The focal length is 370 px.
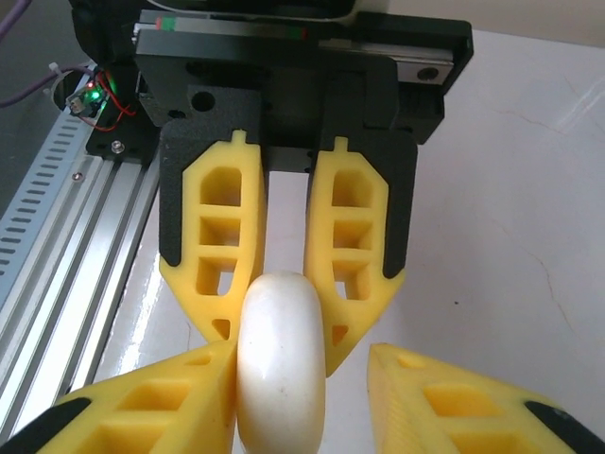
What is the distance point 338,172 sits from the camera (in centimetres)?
9.7

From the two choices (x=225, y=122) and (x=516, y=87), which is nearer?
(x=225, y=122)

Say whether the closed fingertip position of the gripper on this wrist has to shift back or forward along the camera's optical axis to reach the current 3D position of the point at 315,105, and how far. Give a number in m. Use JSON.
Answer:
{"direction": "forward", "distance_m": 0.020}

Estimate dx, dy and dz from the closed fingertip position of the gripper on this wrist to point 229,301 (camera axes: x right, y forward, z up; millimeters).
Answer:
(-20, 5, 14)

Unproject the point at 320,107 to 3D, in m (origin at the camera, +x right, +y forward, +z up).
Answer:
(0.006, 0.111, 0.036)

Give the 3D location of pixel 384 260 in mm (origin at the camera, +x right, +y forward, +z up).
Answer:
(22, 99, -9)

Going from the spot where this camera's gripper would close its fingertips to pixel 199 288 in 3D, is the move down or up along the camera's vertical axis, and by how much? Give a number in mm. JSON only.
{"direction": "up", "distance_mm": 17}

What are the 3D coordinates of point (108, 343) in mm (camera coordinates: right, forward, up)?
(-162, 310, -98)

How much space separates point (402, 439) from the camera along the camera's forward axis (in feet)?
0.216

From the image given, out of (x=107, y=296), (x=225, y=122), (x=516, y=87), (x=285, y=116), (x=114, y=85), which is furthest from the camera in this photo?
(x=516, y=87)

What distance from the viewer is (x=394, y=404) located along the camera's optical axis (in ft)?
0.230

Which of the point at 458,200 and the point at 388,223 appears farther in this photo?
the point at 458,200

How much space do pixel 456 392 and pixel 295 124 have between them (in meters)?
0.091

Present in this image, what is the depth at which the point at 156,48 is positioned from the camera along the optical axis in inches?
3.87

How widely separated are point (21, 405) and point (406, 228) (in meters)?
0.334

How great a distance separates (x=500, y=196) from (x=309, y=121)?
37.7 centimetres

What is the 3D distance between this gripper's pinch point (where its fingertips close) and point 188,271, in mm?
38

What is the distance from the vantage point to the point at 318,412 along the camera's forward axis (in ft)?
0.253

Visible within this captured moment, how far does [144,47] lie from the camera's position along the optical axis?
98 millimetres

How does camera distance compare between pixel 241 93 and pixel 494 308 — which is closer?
pixel 241 93

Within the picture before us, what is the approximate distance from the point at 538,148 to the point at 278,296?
501 mm

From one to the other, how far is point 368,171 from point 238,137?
0.114 ft

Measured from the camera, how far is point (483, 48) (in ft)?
1.829

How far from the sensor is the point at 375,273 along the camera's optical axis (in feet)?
0.325

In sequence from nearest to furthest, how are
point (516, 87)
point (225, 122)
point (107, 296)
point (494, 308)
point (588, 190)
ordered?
point (225, 122) → point (107, 296) → point (494, 308) → point (588, 190) → point (516, 87)

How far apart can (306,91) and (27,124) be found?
43.9 centimetres

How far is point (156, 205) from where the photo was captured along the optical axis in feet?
1.236
